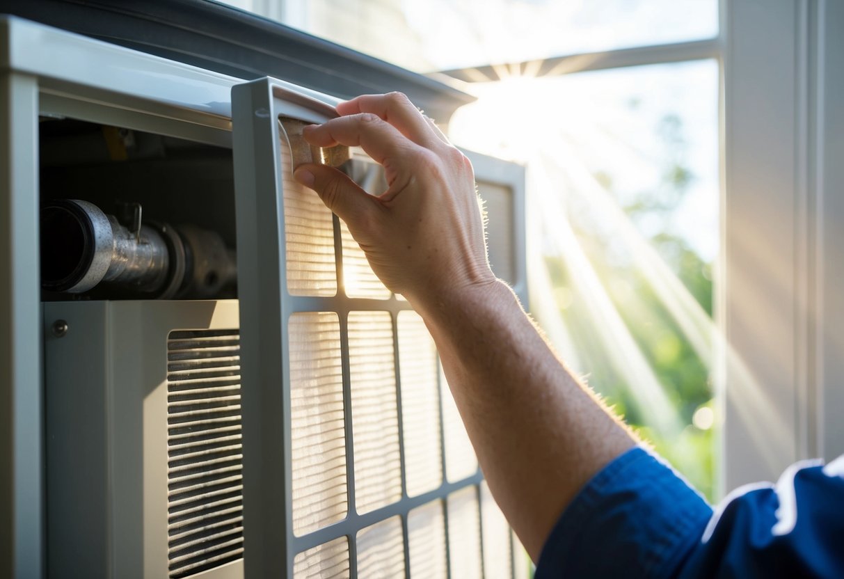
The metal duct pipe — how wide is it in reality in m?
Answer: 0.086 metres
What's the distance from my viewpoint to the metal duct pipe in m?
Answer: 1.042 metres
